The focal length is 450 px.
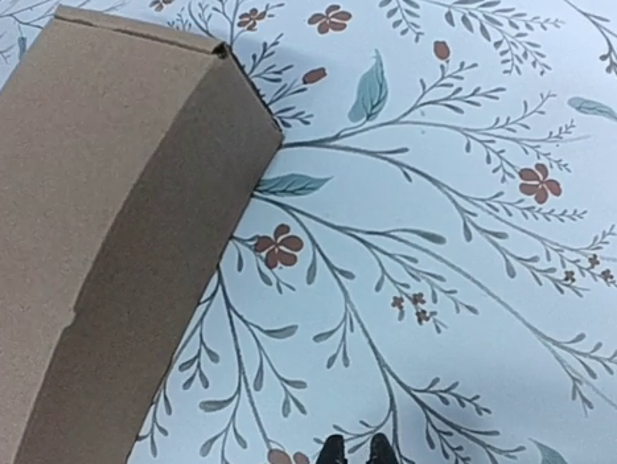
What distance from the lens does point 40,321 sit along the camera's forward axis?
0.334 feet

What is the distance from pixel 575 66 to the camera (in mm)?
140

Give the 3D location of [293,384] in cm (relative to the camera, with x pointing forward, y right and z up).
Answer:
(13.4, -0.5, -4.7)

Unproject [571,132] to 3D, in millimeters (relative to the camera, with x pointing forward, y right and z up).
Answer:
(134, 90, 34)

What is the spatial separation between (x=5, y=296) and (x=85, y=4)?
0.192 m

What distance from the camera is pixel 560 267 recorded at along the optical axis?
0.407 feet

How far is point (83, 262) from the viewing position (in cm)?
10.3

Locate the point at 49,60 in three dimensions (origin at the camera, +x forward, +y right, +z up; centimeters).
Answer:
(13.1, -9.1, 5.8)

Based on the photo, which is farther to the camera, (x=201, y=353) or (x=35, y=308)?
(x=201, y=353)

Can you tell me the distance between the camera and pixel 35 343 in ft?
0.331

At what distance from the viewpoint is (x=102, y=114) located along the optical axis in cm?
11.5

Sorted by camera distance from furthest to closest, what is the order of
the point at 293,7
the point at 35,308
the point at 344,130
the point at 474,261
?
the point at 293,7 → the point at 344,130 → the point at 474,261 → the point at 35,308

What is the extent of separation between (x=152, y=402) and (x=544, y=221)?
0.144 meters

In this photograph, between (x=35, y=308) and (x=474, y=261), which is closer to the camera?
(x=35, y=308)

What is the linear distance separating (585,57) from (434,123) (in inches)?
2.73

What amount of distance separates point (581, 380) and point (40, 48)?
8.38 inches

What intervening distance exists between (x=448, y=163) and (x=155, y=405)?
0.424 ft

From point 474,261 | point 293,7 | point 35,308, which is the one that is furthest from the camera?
point 293,7

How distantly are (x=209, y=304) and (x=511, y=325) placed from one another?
97mm

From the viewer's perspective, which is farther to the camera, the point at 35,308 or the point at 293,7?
the point at 293,7

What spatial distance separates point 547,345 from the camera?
0.390ft

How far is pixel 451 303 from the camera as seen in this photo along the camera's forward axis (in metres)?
0.130

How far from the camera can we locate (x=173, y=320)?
13.9 cm
